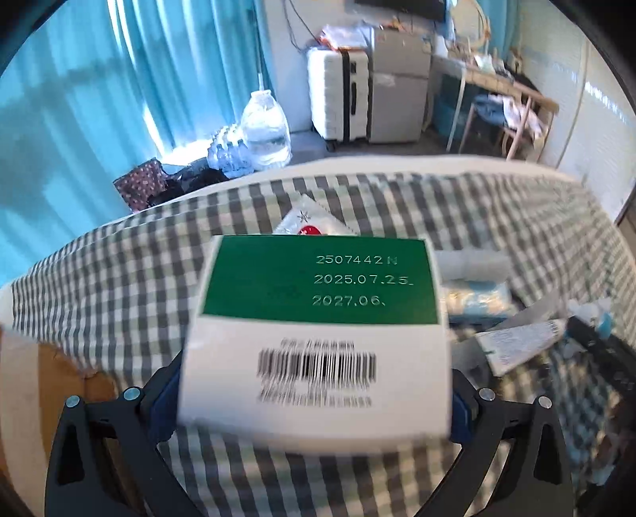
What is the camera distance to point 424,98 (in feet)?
3.732

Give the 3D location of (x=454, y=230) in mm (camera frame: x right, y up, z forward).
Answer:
(123, 35, 177)

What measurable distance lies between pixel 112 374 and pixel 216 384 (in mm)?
146

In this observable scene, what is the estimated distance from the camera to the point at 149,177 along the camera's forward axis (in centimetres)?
112.5

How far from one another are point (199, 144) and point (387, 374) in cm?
193.3

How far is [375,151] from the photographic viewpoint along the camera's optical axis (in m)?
1.365

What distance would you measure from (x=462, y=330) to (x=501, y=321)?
0.107 feet

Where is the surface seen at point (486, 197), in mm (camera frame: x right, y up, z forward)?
(163, 68, 172)

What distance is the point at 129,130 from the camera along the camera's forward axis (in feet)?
3.381

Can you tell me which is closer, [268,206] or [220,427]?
[220,427]

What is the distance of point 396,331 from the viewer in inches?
2.80

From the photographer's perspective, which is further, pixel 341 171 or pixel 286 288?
pixel 341 171

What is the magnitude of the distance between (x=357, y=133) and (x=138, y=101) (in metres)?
1.500

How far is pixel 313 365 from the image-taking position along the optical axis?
0.224 feet

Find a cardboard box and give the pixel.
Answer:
(40,378)

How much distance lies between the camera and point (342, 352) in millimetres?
69

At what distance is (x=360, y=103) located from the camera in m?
1.142

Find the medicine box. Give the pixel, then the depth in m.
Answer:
[318, 331], 0.073 m

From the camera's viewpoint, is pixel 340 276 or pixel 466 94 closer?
pixel 340 276
